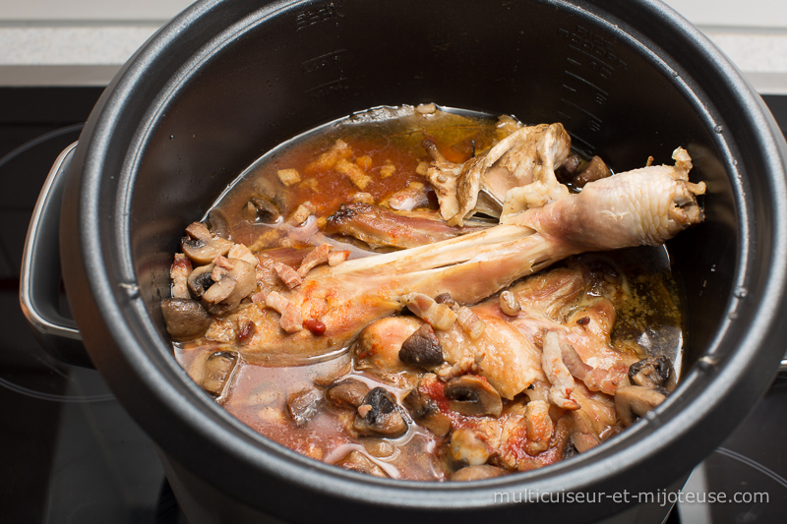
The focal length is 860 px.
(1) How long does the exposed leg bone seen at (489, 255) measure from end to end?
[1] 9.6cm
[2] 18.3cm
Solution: [2]
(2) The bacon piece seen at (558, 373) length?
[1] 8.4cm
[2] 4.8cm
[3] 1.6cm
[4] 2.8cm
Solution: [4]
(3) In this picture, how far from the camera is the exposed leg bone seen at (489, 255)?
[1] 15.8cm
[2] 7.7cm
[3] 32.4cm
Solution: [3]
